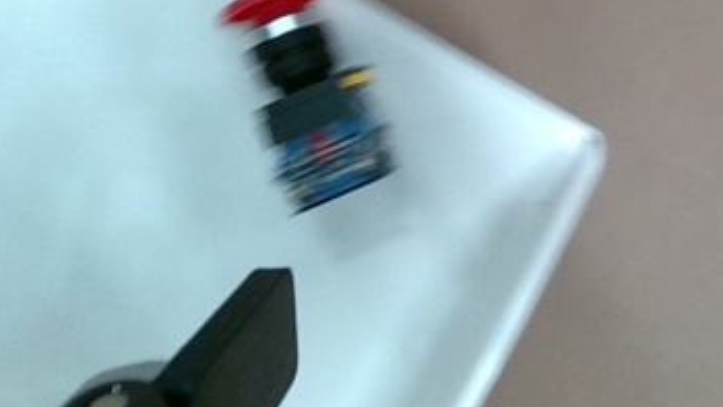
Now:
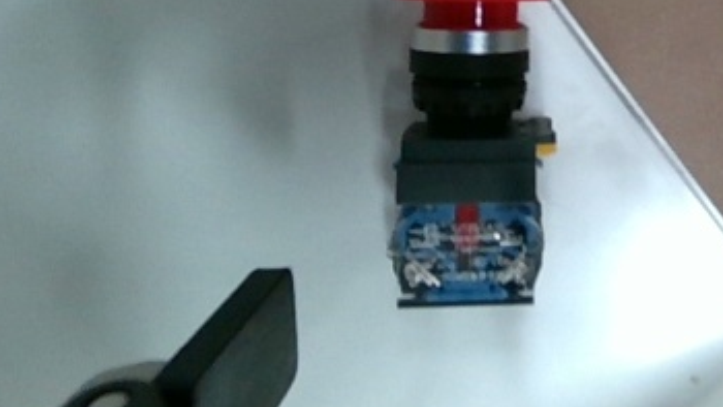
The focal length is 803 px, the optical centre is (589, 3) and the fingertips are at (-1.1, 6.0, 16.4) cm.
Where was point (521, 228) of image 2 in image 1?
[356, 131]
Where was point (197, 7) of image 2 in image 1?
[110, 90]
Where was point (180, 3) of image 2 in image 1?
[101, 96]
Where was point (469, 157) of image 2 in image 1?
[304, 99]
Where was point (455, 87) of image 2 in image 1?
[277, 62]
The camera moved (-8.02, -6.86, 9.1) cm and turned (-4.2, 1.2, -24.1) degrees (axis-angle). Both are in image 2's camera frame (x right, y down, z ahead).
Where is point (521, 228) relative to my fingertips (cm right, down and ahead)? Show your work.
In image 1: (356, 131)
Lens distortion: small
With the camera's turn undone = (356, 131) rotated by (4.2, -1.2, 24.1) degrees = (319, -36)
Parallax in y = -36 − 228 = -264 px
Pixels from centre = -36 − 3 = -39 px
Depth = (focal length × move down − pixels from centre × move ahead) ÷ parallax = (803 × (-6.86) − (-39) × 9.1) ÷ (-264) = (-5508.58 − (-354.9)) ÷ (-264) = -5153.68 ÷ (-264) = 19.5 cm
Right of the camera = (x − centre x) × depth ÷ focal length = (521 − 589) × 19.5 ÷ 803 = -1.7 cm
Down from the camera = (y − centre y) × depth ÷ focal length = (228 − 3) × 19.5 ÷ 803 = 5.5 cm
Offset = (right, down, depth) − fingertips = (-1.7, 5.5, 19.5) − (-1.1, 6.0, 16.4) = (-0.6, -0.5, 3.1) cm
Between the fingers? no
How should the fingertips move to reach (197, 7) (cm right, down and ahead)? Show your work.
In image 1: (110, 90)
Lens distortion: small
With the camera's turn undone = (110, 90) rotated by (4.2, -1.2, 24.1) degrees = (104, -176)
Parallax in y = -176 − 7 = -183 px
Pixels from centre = -176 − 3 = -179 px
Depth = (focal length × move down − pixels from centre × move ahead) ÷ parallax = (803 × (-6.86) − (-179) × 9.1) ÷ (-183) = (-5508.58 − (-1628.9)) ÷ (-183) = -3879.68 ÷ (-183) = 21.2 cm
Right of the camera ≈ -10.5 cm
Down from the camera ≈ 0.1 cm
Offset = (right, down, depth) − fingertips = (-10.5, 0.1, 21.2) − (-1.1, 6.0, 16.4) = (-9.4, -5.9, 4.8) cm
Between the fingers? no
